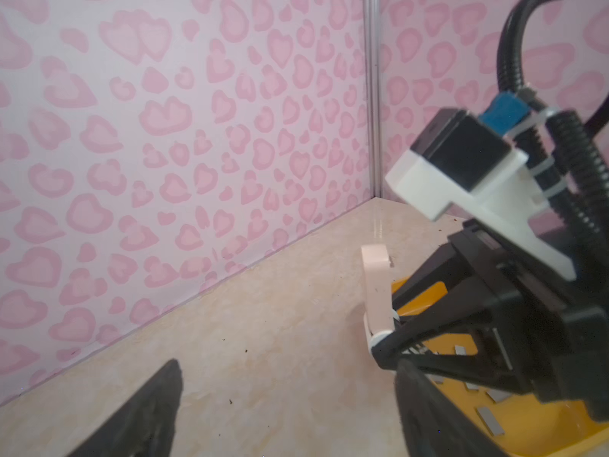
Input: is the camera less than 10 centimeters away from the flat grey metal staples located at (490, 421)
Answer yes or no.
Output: No
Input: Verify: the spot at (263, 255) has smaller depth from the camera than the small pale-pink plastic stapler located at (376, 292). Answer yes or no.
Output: No
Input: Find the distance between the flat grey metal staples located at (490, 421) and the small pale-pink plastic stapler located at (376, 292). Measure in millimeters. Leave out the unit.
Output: 280
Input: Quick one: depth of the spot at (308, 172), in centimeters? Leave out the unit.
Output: 74.7
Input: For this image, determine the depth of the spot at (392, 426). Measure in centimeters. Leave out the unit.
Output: 32.1
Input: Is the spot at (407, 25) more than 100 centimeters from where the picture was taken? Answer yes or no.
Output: No
